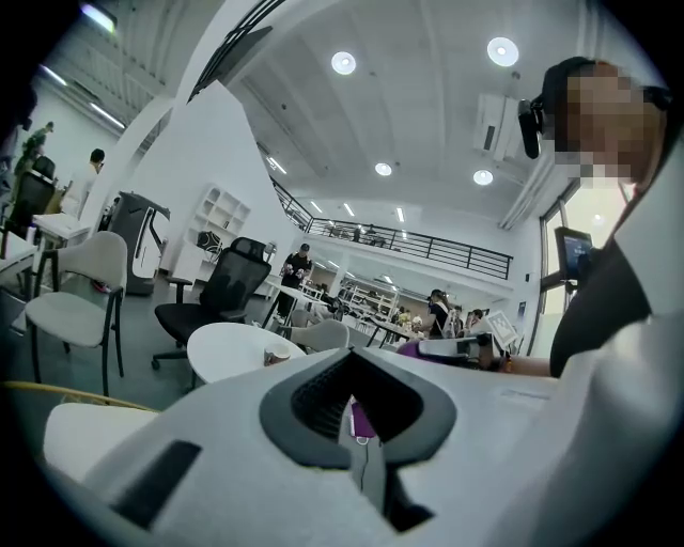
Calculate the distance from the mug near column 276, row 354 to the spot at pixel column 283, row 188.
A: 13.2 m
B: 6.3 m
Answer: B: 6.3 m
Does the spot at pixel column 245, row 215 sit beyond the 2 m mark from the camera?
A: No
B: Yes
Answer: B: Yes
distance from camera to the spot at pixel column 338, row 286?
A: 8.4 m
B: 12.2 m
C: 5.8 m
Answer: C: 5.8 m
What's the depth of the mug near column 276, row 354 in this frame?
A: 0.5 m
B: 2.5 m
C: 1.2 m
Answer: A: 0.5 m
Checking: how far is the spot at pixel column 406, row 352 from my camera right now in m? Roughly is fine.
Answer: 0.2 m.
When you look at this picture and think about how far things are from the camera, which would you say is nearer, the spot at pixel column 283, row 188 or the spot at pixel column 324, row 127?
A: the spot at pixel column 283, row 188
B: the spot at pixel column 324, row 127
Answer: B: the spot at pixel column 324, row 127
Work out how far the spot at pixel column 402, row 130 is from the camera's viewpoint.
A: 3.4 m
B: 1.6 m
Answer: A: 3.4 m
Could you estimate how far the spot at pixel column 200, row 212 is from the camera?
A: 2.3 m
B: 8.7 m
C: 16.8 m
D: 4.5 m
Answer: A: 2.3 m
